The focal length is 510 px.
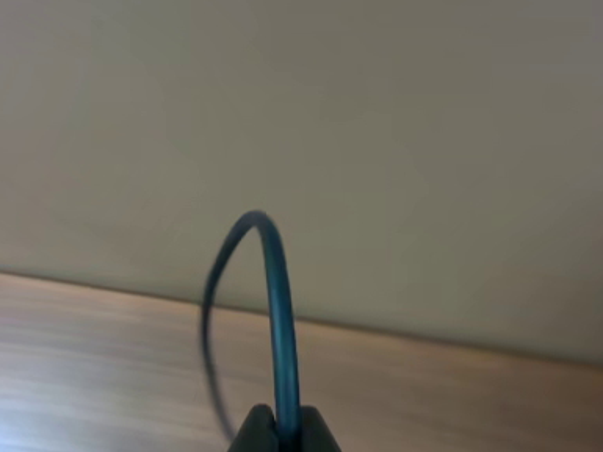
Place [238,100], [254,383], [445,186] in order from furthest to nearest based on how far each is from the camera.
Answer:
[254,383] → [445,186] → [238,100]

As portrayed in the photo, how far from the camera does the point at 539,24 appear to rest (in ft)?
1.18

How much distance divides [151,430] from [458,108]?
47.3cm

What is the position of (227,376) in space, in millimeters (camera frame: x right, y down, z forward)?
(-92, 187, 621)

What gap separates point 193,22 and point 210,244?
27.5 centimetres

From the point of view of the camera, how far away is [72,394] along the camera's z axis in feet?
1.96

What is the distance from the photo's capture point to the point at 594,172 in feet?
1.45

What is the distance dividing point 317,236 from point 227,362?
20.7 cm

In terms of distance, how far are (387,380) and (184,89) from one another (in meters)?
0.41

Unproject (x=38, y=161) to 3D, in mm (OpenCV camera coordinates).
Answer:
(-291, -71, 553)

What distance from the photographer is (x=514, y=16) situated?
359 mm

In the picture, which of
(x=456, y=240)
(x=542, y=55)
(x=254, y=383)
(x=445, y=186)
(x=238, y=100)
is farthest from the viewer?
(x=254, y=383)

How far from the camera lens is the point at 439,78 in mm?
403

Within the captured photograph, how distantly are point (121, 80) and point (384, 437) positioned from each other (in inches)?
18.45

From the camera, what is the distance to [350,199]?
51.5cm

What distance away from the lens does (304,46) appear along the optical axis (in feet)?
1.32

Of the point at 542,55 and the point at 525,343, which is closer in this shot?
the point at 542,55

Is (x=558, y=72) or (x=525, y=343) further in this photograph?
(x=525, y=343)

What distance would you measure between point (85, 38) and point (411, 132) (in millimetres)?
289

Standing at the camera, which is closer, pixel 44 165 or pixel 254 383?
pixel 44 165

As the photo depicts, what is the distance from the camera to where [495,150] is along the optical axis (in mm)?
444

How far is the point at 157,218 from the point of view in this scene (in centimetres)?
58.6

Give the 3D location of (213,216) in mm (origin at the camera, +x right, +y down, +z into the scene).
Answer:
(-99, -10, 568)
